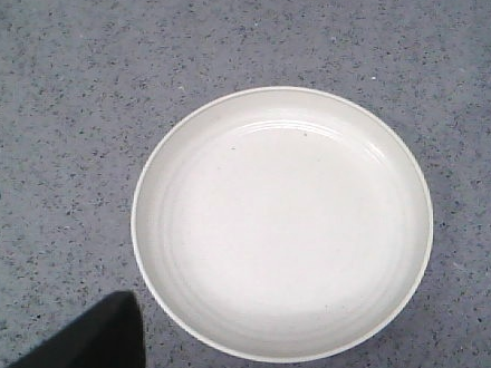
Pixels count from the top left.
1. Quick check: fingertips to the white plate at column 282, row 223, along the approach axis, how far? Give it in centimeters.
23.6
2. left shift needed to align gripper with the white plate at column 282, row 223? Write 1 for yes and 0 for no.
1
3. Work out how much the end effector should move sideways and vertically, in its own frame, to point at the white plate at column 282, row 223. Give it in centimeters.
left by 2.2 / down by 9.1
